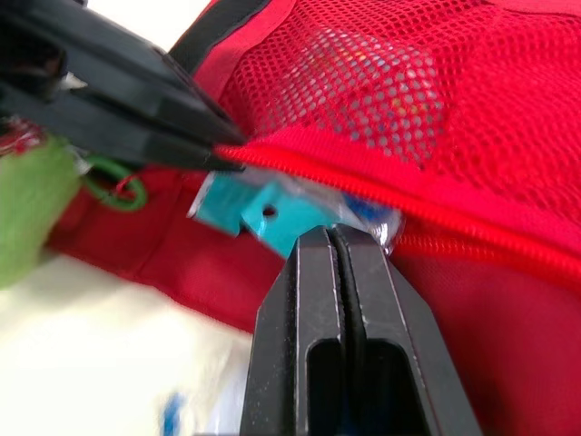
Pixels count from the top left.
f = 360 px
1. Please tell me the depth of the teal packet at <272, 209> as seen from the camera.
approx. 105 millimeters
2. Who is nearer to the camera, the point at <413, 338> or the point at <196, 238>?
the point at <413, 338>
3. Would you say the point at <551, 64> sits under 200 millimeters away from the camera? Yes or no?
yes
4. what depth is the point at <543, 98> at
approx. 98 millimeters
